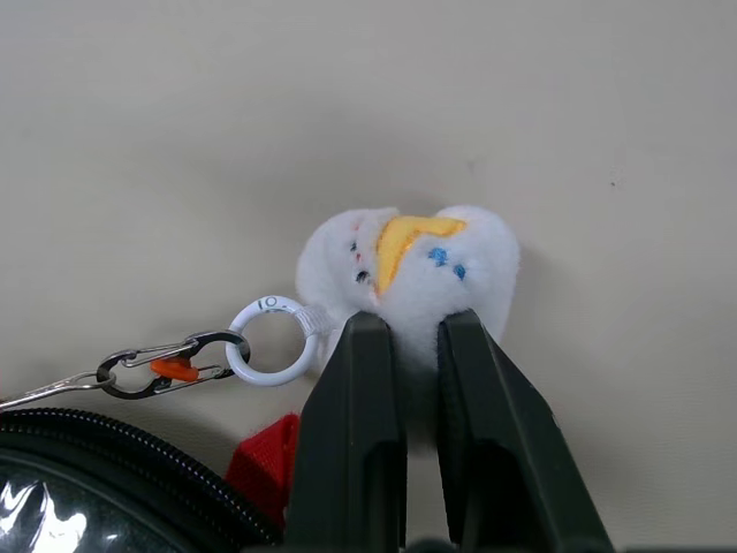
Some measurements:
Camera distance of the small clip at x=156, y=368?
Around 10.9 centimetres.
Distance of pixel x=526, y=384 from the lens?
The depth is 6.9 centimetres.
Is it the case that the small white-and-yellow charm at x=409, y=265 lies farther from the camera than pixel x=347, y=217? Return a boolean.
False
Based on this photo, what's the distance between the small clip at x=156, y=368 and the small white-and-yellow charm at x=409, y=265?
Looks like 6.8 centimetres.
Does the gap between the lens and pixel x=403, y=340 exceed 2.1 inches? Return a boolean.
True
